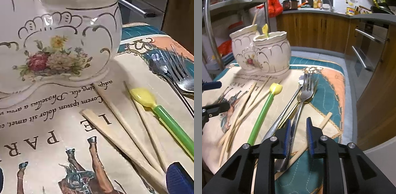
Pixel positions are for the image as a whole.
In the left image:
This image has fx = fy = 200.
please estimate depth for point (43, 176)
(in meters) Approximately 0.136 meters.
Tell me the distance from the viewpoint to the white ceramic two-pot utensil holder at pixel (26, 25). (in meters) I'd estimate 0.138 meters.
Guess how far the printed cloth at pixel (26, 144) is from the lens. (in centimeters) Its depth is about 15.3 centimeters.
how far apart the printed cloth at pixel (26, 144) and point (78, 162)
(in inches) It's about 1.8 inches.
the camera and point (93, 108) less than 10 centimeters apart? no
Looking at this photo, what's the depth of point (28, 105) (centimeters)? It's roughly 18.5 centimeters from the lens.
